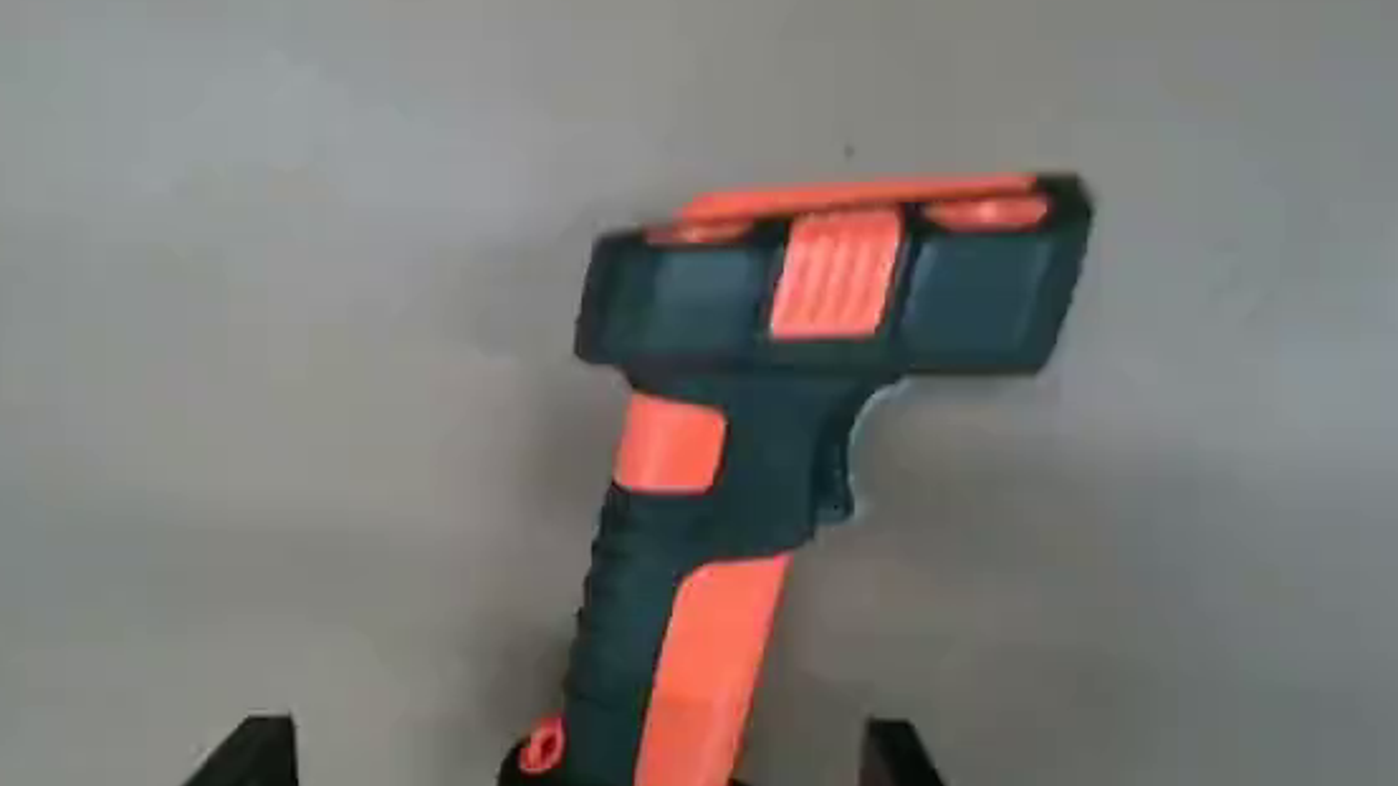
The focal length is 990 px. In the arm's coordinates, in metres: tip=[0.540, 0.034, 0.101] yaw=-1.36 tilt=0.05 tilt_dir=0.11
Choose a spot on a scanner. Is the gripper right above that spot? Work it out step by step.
Scanner: at (709, 534)
Going straight down, the gripper lands at: (602, 625)
Gap right in the picture ≈ 0.023 m
Gap up in the picture ≈ 0.022 m
Picture right, in the arm's axes = (cos(yaw), sin(yaw)) = (cos(-1.36), sin(-1.36)) = (0.209, -0.978)
Picture up, in the arm's axes = (-sin(yaw), cos(yaw)) = (0.978, 0.209)
Move = gap right × picture right + gap up × picture up = 0.023 × (0.209, -0.978) + 0.022 × (0.978, 0.209) = (0.026, -0.018) m
Target = tip + move = (0.540, 0.034) + (0.026, -0.018) = (0.566, 0.016) m
Distance to move = √(0.026² + (-0.018)²) = 0.032 m
Lined up (within 0.02 m)? 0.032 ≥ 0.02, so no
